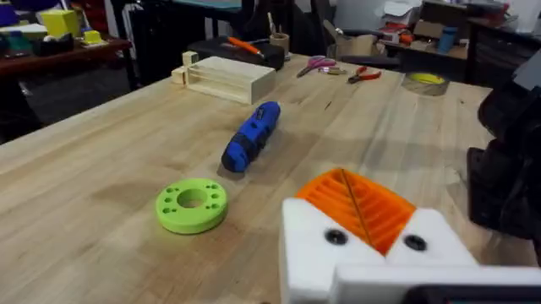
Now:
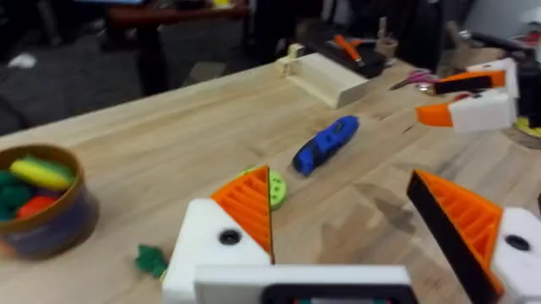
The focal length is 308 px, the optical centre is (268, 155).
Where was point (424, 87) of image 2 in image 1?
[327, 69]
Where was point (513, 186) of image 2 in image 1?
[439, 128]
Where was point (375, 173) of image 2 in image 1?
[316, 151]
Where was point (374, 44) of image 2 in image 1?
[267, 41]
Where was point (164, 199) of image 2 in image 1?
[56, 259]
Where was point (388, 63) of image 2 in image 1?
[287, 56]
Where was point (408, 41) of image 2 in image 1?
[294, 46]
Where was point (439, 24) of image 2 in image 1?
[319, 23]
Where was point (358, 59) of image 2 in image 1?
[258, 52]
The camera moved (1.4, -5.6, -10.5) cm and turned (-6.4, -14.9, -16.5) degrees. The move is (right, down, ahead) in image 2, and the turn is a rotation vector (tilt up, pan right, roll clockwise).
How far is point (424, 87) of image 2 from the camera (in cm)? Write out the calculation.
In image 1: (327, 69)
Lens distortion: small
Corrected for the turn = (327, 69) rotated by (6.4, 14.9, 16.5) degrees = (451, 56)
Shift in y = 56 − 87 = -31 px
Pixels from centre = 56 − 155 = -99 px
Depth = (focal length × move down − pixels from centre × move ahead) ÷ shift = (308 × (-5.6) − (-99) × (-10.5)) ÷ (-31) = (-1724.8 − 1039.5) ÷ (-31) = -2764.3 ÷ (-31) = 89.2 cm
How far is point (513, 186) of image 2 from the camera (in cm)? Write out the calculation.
In image 1: (439, 128)
Lens distortion: small
Corrected for the turn = (439, 128) rotated by (6.4, 14.9, 16.5) degrees = (572, 158)
Shift in x = 572 − 513 = 59 px
Pixels from centre = 572 − 268 = 304 px
Depth = (focal length × move right − pixels from centre × move ahead) ÷ shift = (308 × 1.4 − 304 × (-10.5)) ÷ 59 = (431.2 − (-3192)) ÷ 59 = 3623.2 ÷ 59 = 61.4 cm
